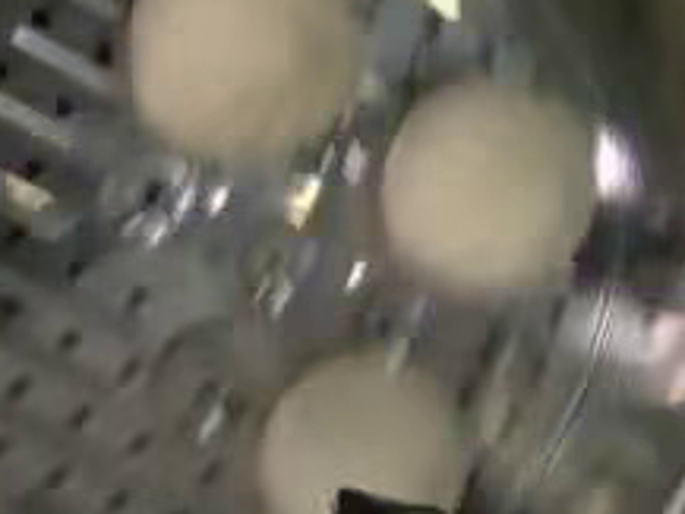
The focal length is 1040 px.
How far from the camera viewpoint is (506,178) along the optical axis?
36.2cm

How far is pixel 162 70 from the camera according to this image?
316 mm

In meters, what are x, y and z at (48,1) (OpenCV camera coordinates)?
(-0.096, -0.084, 0.328)

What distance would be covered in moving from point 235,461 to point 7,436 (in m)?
0.085

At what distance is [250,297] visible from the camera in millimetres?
372

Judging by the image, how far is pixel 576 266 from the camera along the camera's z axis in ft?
1.388

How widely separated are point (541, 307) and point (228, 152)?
150mm

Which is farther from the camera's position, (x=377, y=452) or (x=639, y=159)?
(x=639, y=159)

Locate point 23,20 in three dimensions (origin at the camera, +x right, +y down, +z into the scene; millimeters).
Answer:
(-103, -78, 325)

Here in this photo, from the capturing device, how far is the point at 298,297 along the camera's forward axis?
380 mm

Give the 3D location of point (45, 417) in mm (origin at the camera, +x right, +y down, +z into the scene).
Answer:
(-102, 56, 345)

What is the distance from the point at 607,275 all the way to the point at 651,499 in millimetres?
87

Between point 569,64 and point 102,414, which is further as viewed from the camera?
point 569,64

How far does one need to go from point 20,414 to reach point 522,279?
7.02 inches

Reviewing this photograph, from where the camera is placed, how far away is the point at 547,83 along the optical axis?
415 mm

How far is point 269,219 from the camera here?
371 mm

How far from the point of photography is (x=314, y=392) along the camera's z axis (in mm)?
368

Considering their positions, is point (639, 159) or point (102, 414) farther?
point (639, 159)

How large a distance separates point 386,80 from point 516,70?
0.178 feet

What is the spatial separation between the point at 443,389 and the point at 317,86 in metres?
0.136

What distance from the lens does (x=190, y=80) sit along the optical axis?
0.315 m
